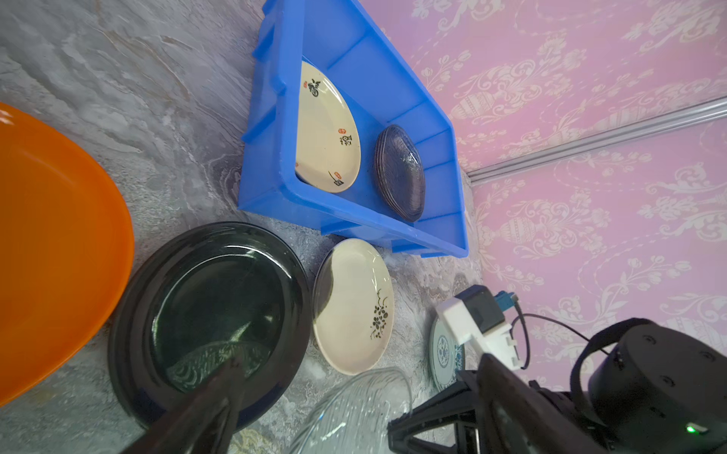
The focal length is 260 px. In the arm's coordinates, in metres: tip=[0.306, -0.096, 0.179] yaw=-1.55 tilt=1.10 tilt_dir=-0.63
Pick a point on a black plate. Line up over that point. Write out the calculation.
Black plate: at (218, 295)
Where the gripper would land: (199, 341)
Error right in the picture ≈ 0.008 m
Error up in the picture ≈ 0.031 m
Picture right, in the arm's axes = (cos(yaw), sin(yaw)) = (cos(-1.55), sin(-1.55)) = (0.021, -1.000)
Picture up, in the arm's axes = (-sin(yaw), cos(yaw)) = (1.000, 0.021)
Move = error right × picture right + error up × picture up = 0.008 × (0.021, -1.000) + 0.031 × (1.000, 0.021) = (0.031, -0.007) m
New position = tip + move = (0.306, -0.096) + (0.031, -0.007) = (0.337, -0.103) m
Distance to move = √(0.031² + (-0.007)²) = 0.032 m
Lined up already (within 0.02 m)? 0.032 ≥ 0.02, so no
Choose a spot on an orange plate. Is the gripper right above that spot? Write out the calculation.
Orange plate: at (66, 233)
Where the gripper would land: (199, 341)
Error right in the picture ≈ -0.082 m
Error up in the picture ≈ 0.060 m
Picture right, in the arm's axes = (cos(yaw), sin(yaw)) = (cos(-1.55), sin(-1.55)) = (0.021, -1.000)
Picture up, in the arm's axes = (-sin(yaw), cos(yaw)) = (1.000, 0.021)
Move = error right × picture right + error up × picture up = -0.082 × (0.021, -1.000) + 0.060 × (1.000, 0.021) = (0.058, 0.083) m
New position = tip + move = (0.306, -0.096) + (0.058, 0.083) = (0.364, -0.013) m
Distance to move = √(0.058² + 0.083²) = 0.101 m
Lined up (within 0.02 m)? 0.101 ≥ 0.02, so no
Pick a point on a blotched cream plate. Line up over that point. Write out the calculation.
Blotched cream plate: at (329, 145)
Where the gripper would land: (199, 341)
Error right in the picture ≈ 0.116 m
Error up in the picture ≈ 0.217 m
Picture right, in the arm's axes = (cos(yaw), sin(yaw)) = (cos(-1.55), sin(-1.55)) = (0.021, -1.000)
Picture up, in the arm's axes = (-sin(yaw), cos(yaw)) = (1.000, 0.021)
Move = error right × picture right + error up × picture up = 0.116 × (0.021, -1.000) + 0.217 × (1.000, 0.021) = (0.219, -0.111) m
New position = tip + move = (0.306, -0.096) + (0.219, -0.111) = (0.525, -0.207) m
Distance to move = √(0.219² + (-0.111)²) = 0.246 m
Lined up already (within 0.02 m)? 0.246 ≥ 0.02, so no
